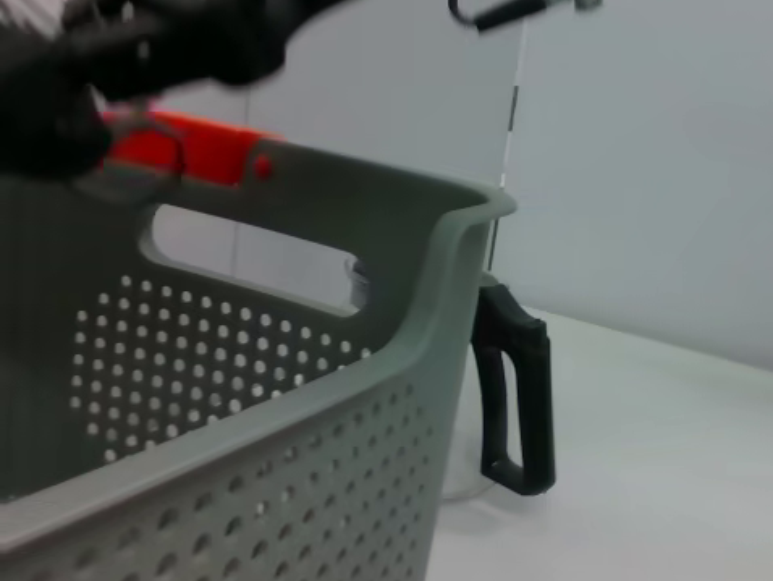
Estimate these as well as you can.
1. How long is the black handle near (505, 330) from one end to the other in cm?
10.5
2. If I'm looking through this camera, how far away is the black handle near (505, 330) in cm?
49.0
